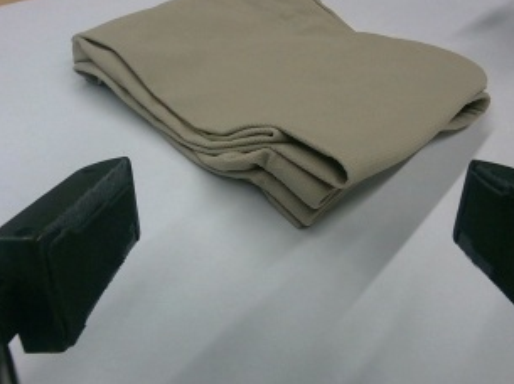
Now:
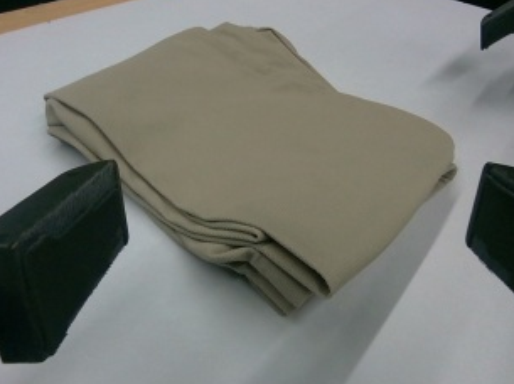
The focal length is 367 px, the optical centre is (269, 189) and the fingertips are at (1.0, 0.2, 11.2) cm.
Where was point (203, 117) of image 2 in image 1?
[225, 54]
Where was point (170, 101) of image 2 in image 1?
[193, 41]
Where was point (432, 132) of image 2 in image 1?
[460, 63]
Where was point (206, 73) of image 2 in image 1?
[230, 19]
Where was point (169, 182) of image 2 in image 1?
[188, 107]
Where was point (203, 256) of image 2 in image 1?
[219, 168]
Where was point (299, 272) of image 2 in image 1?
[316, 165]
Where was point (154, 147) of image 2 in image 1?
[175, 78]
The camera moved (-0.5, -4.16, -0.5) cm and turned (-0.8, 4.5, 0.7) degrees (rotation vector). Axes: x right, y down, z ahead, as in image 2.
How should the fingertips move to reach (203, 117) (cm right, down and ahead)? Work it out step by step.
Match in image 1: (225, 54)
Lens distortion: small
With the camera's turn undone = (225, 54) rotated by (0.8, -4.5, -0.7) degrees = (193, 47)
Shift in y = 47 - 117 = -70 px
Pixels from centre = 47 - 189 = -142 px
Depth = (focal length * move down - pixels from centre * move ahead) / shift = (367 * (-4.16) - (-142) * (-0.5)) / (-70) = (-1526.72 - 71) / (-70) = -1597.72 / (-70) = 22.8 cm
Right of the camera = (x - centre x) * depth / focal length = (203 - 269) * 22.8 / 367 = -4.1 cm
Down from the camera = (y - centre y) * depth / focal length = (117 - 189) * 22.8 / 367 = -4.5 cm
Offset = (right, down, depth) - fingertips = (-4.1, -4.5, 22.8) - (1.0, 0.2, 11.2) = (-5.1, -4.7, 11.6) cm
If I closed now, would that point be between the fingertips? no
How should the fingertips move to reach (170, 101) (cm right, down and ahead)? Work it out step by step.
Match in image 1: (193, 41)
Lens distortion: small
With the camera's turn undone = (193, 41) rotated by (0.8, -4.5, -0.7) degrees = (160, 33)
Shift in y = 33 - 101 = -68 px
Pixels from centre = 33 - 189 = -156 px
Depth = (focal length * move down - pixels from centre * move ahead) / shift = (367 * (-4.16) - (-156) * (-0.5)) / (-68) = (-1526.72 - 78) / (-68) = -1604.72 / (-68) = 23.6 cm
Right of the camera = (x - centre x) * depth / focal length = (170 - 269) * 23.6 / 367 = -6.4 cm
Down from the camera = (y - centre y) * depth / focal length = (101 - 189) * 23.6 / 367 = -5.7 cm
Offset = (right, down, depth) - fingertips = (-6.4, -5.7, 23.6) - (1.0, 0.2, 11.2) = (-7.4, -5.9, 12.4) cm
If I closed now, would that point be between the fingertips? no
